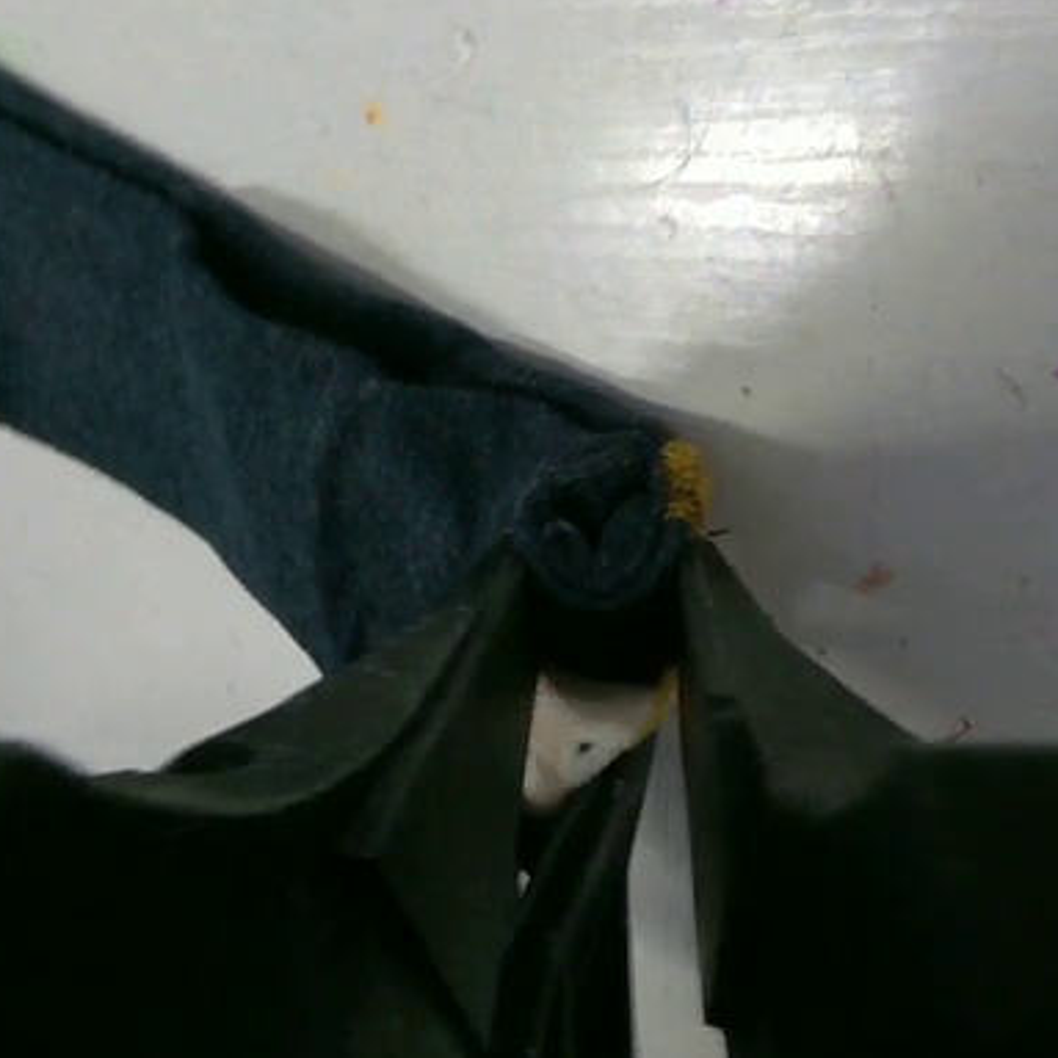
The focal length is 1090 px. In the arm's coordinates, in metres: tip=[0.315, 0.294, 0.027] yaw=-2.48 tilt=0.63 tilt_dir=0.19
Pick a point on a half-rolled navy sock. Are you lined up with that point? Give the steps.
Half-rolled navy sock: at (211, 366)
Going straight down, the gripper lands at: (607, 562)
Gap right in the image ≈ -0.078 m
Gap up in the image ≈ 0.007 m
Image right, in the arm's axes = (cos(yaw), sin(yaw)) = (cos(-2.48), sin(-2.48)) = (-0.789, -0.614)
Image up, in the arm's axes = (-sin(yaw), cos(yaw)) = (0.614, -0.789)
Move = gap right * image right + gap up * image up = -0.078 * (-0.789, -0.614) + 0.007 * (0.614, -0.789) = (0.066, 0.042) m
Target = tip + move = (0.315, 0.294) + (0.066, 0.042) = (0.381, 0.336) m
Length of the move = sqrt(0.066^2 + 0.042^2) = 0.078 m
Lined up (within 0.02 m)? 0.078 >= 0.02, so no
